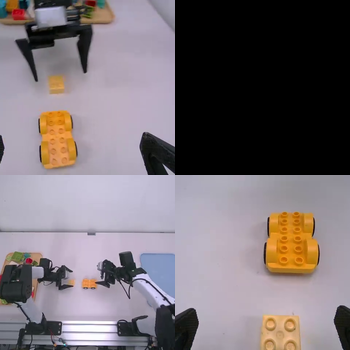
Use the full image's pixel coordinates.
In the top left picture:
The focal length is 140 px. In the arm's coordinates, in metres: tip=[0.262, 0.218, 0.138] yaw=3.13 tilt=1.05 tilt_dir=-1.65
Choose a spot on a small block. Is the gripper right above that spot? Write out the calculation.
Small block: at (56, 84)
Going straight down, the gripper lands at: (61, 166)
Error right in the picture ≈ -0.015 m
Error up in the picture ≈ 0.151 m
Picture right, in the arm's axes = (cos(yaw), sin(yaw)) = (cos(3.13), sin(3.13)) = (-1.000, 0.012)
Picture up, in the arm's axes = (-sin(yaw), cos(yaw)) = (-0.012, -1.000)
Move = error right × picture right + error up × picture up = -0.015 × (-1.000, 0.012) + 0.151 × (-0.012, -1.000) = (0.013, -0.151) m
Target = tip + move = (0.262, 0.218) + (0.013, -0.151) = (0.275, 0.067) m
Distance to move = √(0.013² + (-0.151)²) = 0.152 m
Lined up (within 0.02 m)? 0.152 ≥ 0.02, so no
